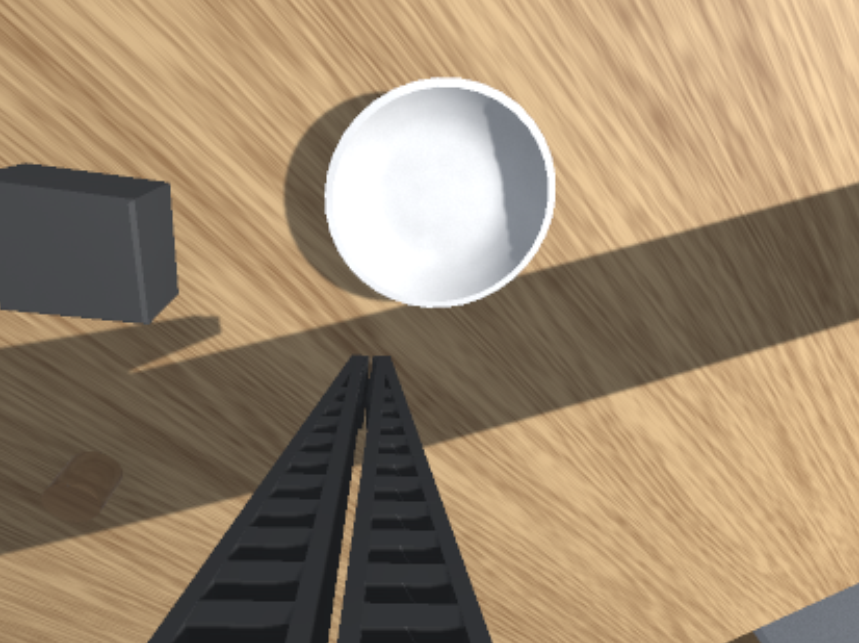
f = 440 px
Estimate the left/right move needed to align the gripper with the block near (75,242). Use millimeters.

110 mm to the left

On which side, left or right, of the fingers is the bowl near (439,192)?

right

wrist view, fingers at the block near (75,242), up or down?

up

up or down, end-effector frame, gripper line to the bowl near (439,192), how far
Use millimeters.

41 mm up

